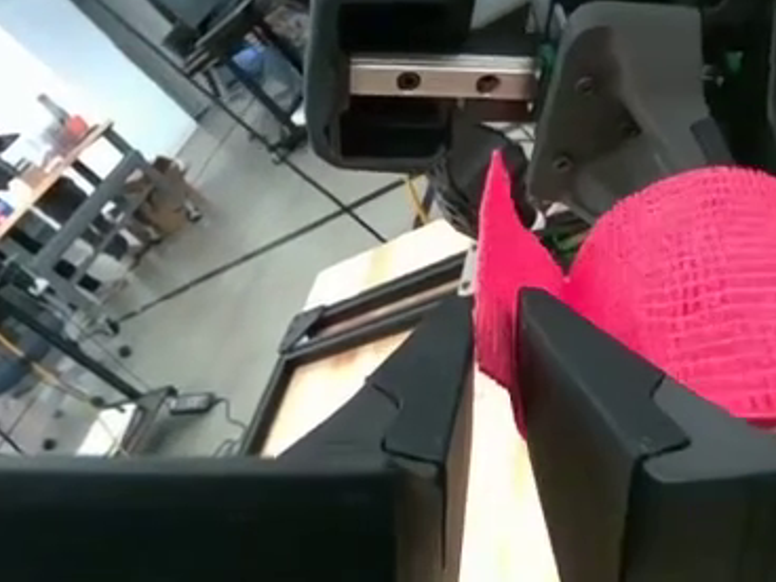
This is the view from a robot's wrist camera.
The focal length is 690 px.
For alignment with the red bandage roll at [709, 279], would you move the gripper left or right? right
